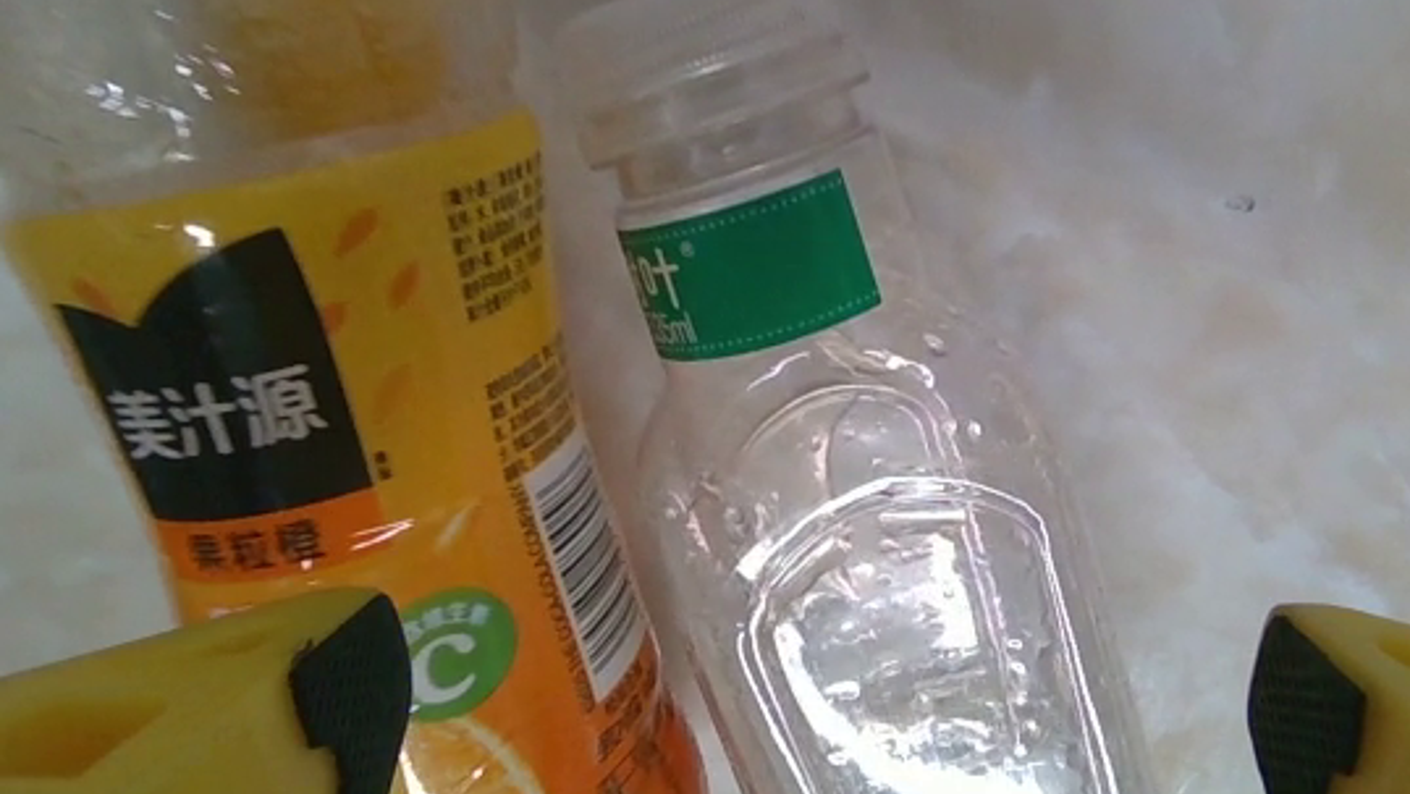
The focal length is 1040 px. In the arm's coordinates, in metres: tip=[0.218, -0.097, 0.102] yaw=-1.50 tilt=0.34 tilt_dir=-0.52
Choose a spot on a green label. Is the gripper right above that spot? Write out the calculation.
Green label: at (761, 273)
Going straight down, the gripper lands at: (730, 381)
Offset right in the image: about 0.000 m
Offset up in the image: about 0.027 m
Image right, in the arm's axes = (cos(yaw), sin(yaw)) = (cos(-1.50), sin(-1.50)) = (0.071, -0.997)
Image up, in the arm's axes = (-sin(yaw), cos(yaw)) = (0.997, 0.071)
Move = offset right * image right + offset up * image up = 0.000 * (0.071, -0.997) + 0.027 * (0.997, 0.071) = (0.027, 0.002) m
Target = tip + move = (0.218, -0.097) + (0.027, 0.002) = (0.245, -0.095) m
Length of the move = sqrt(0.027^2 + 0.002^2) = 0.027 m
Lined up (within 0.02 m)? 0.027 >= 0.02, so no
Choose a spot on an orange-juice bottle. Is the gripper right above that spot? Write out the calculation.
Orange-juice bottle: at (271, 158)
Going straight down, the gripper lands at: (730, 381)
Offset right in the image: about -0.052 m
Offset up in the image: about 0.042 m
Image right, in the arm's axes = (cos(yaw), sin(yaw)) = (cos(-1.50), sin(-1.50)) = (0.071, -0.997)
Image up, in the arm's axes = (-sin(yaw), cos(yaw)) = (0.997, 0.071)
Move = offset right * image right + offset up * image up = -0.052 * (0.071, -0.997) + 0.042 * (0.997, 0.071) = (0.038, 0.055) m
Target = tip + move = (0.218, -0.097) + (0.038, 0.055) = (0.256, -0.042) m
Length of the move = sqrt(0.038^2 + 0.055^2) = 0.067 m
Lined up (within 0.02 m)? 0.067 >= 0.02, so no
